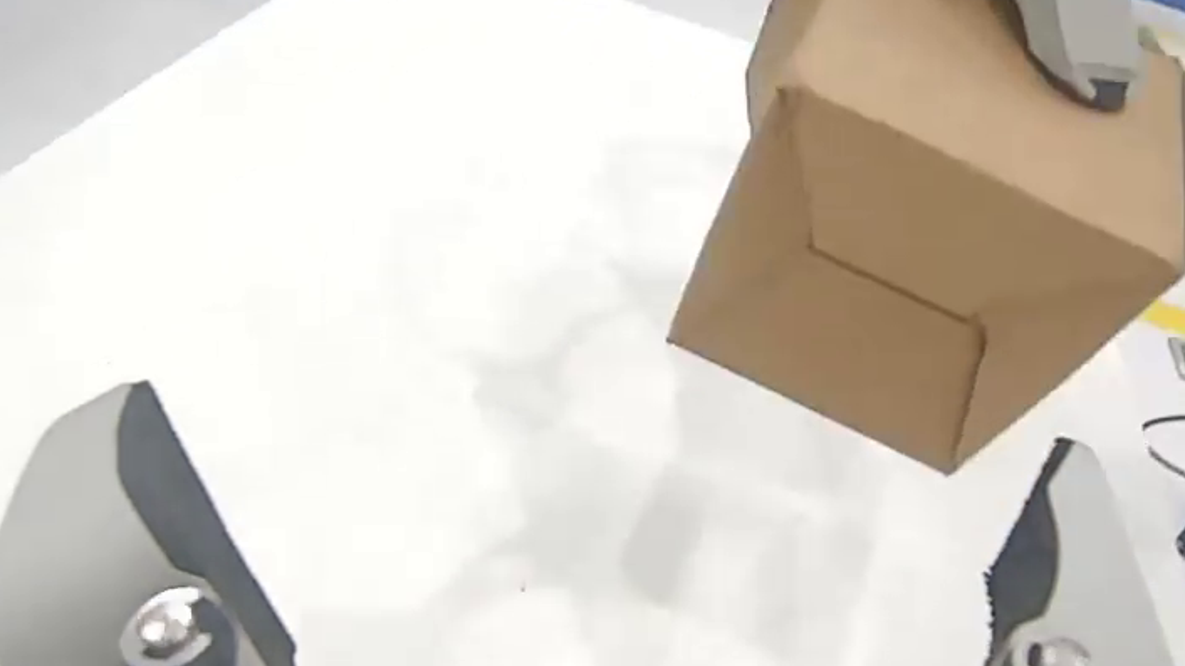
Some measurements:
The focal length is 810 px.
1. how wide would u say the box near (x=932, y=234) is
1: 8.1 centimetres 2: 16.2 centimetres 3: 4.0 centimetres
1
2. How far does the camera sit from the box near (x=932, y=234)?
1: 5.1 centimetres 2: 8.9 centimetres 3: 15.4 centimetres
3
